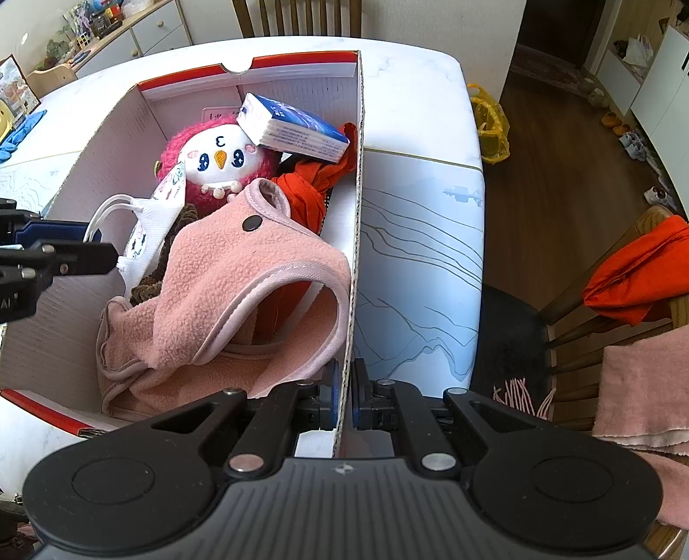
> How much further from the camera does pixel 534,339 appear to be than pixel 612,250?
(1) 194 millimeters
(2) 93 millimeters
1
> In this picture, how far from the camera is pixel 199,65?
(1) 892 millimeters
(2) 418 millimeters
2
> Estimate depth: pixel 595,178.
(1) 1809 millimeters
(2) 1240 millimeters
(3) 2639 millimeters
2
> Using depth, how far is pixel 199,65 from pixel 534,339?
(1) 2632 millimeters
(2) 764 millimeters
(3) 1418 millimeters
(4) 4885 millimeters
2
